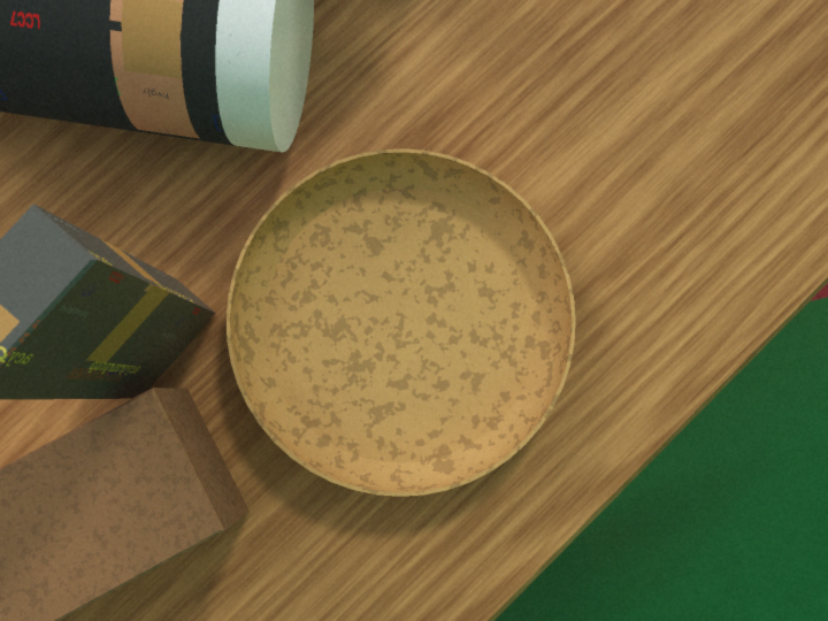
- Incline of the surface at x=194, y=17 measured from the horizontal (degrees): 20 deg
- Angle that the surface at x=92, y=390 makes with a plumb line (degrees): 0 deg
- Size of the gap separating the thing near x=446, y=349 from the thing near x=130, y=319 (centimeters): 0.7 centimeters
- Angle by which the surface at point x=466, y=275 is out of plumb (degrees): 90 deg
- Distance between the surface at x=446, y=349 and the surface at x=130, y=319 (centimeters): 10.6 centimeters
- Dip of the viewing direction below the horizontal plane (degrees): 84 deg
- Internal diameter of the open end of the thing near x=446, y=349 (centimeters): 11.0 centimeters
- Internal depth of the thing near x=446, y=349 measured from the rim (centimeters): 1.5 centimeters
